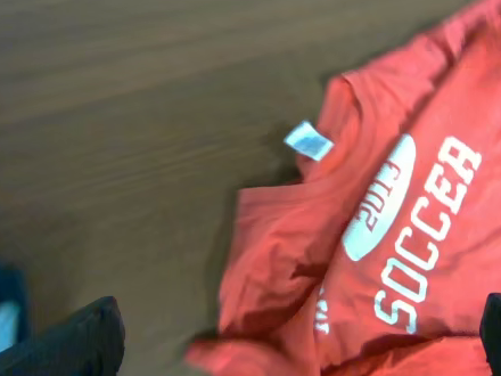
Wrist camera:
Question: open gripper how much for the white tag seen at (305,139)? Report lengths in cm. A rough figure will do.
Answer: Roughly 4 cm

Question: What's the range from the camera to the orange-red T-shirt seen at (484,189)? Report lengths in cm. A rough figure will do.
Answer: Roughly 42 cm

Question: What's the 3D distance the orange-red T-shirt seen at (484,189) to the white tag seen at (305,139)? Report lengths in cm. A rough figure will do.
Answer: Roughly 21 cm

